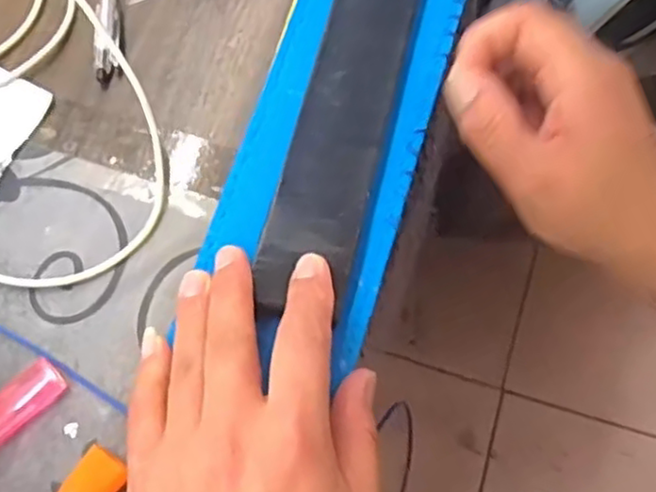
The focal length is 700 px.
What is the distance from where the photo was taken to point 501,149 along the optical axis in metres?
0.297

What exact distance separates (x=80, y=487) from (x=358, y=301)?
0.500 ft

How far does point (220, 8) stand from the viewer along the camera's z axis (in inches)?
16.29

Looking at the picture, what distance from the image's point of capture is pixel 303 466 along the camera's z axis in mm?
230

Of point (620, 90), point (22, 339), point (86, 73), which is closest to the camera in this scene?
point (620, 90)

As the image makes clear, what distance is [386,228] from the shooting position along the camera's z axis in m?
0.315

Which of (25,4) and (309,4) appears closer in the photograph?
(309,4)

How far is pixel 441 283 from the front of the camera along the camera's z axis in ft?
3.360

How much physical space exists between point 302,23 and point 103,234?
14.7 cm

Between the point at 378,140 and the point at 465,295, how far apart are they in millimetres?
743

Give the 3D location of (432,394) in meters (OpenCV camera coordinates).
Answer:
(0.147, 0.213, 0.986)

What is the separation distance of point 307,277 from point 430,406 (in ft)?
2.429

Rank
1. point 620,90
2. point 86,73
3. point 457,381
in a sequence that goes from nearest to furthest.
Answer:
point 620,90
point 86,73
point 457,381

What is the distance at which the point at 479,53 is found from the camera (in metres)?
0.306

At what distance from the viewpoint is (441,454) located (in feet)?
3.127

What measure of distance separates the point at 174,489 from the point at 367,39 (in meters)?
0.223

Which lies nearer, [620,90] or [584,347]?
[620,90]

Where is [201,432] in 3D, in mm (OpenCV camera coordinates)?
(-45, 66, 240)

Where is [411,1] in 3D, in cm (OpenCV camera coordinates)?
(4.0, -11.9, 35.1)

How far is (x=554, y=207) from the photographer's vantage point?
29.8 cm

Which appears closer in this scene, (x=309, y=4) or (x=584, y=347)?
(x=309, y=4)

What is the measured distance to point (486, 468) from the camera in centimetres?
95.3

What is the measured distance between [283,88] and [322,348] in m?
0.140
